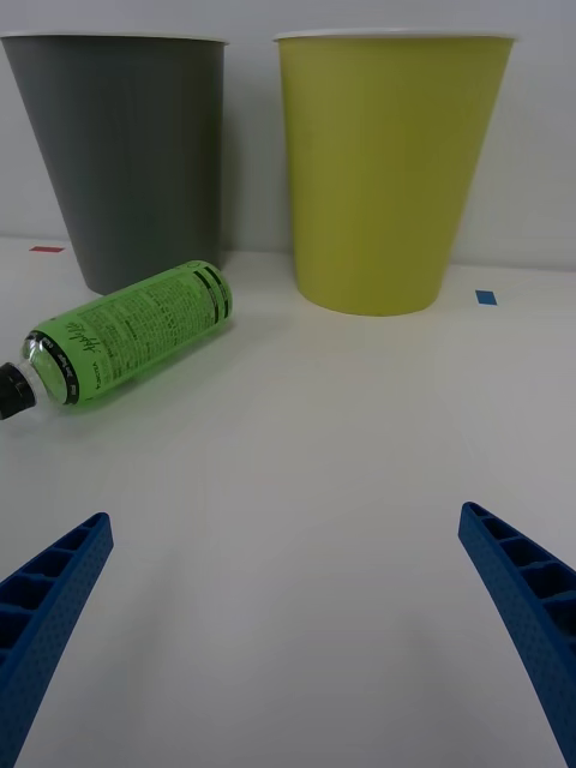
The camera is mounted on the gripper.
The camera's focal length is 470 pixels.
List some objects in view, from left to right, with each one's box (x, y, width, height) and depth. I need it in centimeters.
- green bottle: [0, 260, 232, 159]; 30.5 cm
- dark gray trash bin: [2, 34, 224, 259]; 39.9 cm
- yellow trash bin: [276, 30, 238, 286]; 36.8 cm

